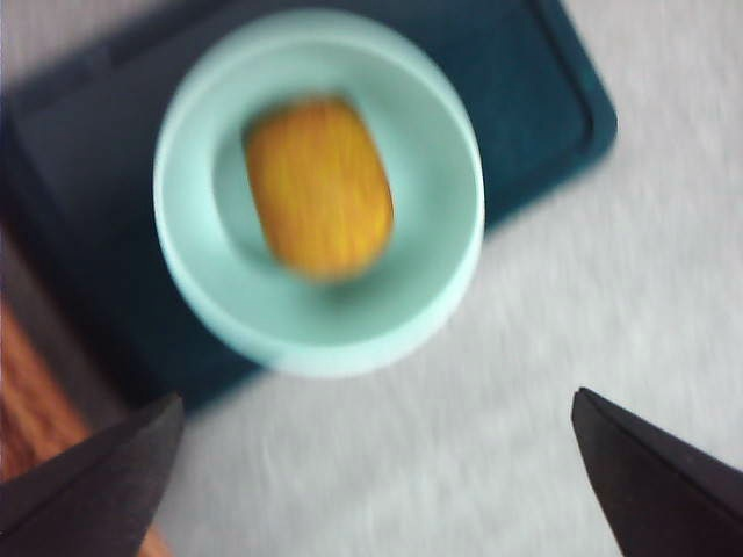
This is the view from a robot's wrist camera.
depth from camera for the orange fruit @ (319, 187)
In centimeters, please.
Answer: 20.7 cm
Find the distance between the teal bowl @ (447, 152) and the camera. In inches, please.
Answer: 8.6 in
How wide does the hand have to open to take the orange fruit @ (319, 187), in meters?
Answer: 0.055 m
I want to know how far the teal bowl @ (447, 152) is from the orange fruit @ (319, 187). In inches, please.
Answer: 2.2 in
